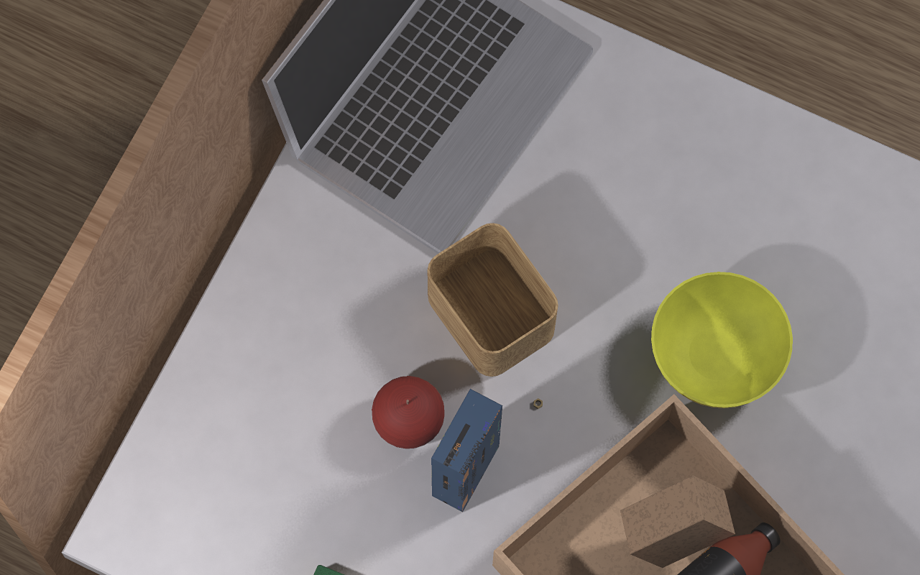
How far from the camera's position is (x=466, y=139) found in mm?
2847

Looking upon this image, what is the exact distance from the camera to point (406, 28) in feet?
9.478

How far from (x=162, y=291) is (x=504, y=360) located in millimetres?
379

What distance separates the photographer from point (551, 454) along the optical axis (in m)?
2.744

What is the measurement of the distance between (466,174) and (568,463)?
13.92 inches

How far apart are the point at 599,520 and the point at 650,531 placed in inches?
4.29

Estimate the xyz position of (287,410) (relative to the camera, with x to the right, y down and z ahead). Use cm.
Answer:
(-19.0, 13.6, 275.8)

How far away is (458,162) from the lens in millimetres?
2838

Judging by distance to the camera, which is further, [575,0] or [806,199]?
[575,0]

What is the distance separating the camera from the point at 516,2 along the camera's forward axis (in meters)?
2.901

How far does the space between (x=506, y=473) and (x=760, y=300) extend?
33.9 cm

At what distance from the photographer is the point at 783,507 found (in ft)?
8.948

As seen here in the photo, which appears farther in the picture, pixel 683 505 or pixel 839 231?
pixel 839 231

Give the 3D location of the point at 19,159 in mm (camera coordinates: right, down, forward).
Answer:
(-629, -182, 3571)

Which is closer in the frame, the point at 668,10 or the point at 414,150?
the point at 414,150

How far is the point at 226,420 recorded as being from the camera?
9.036 feet

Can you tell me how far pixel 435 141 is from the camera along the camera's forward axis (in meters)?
2.845
